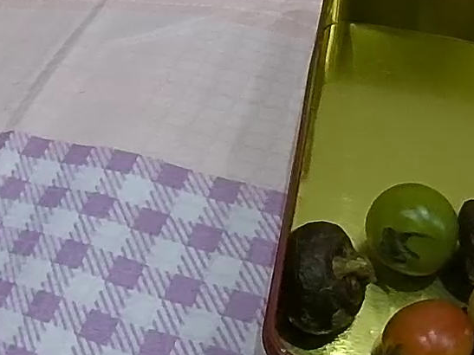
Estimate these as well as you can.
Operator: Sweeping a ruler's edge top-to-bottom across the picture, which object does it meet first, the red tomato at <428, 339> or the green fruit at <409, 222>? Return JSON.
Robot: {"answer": "the green fruit"}
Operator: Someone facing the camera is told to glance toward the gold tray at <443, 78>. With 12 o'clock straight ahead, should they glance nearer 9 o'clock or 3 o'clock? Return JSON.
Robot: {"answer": "9 o'clock"}
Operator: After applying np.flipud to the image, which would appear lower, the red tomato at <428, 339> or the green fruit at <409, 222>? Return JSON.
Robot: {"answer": "the green fruit"}
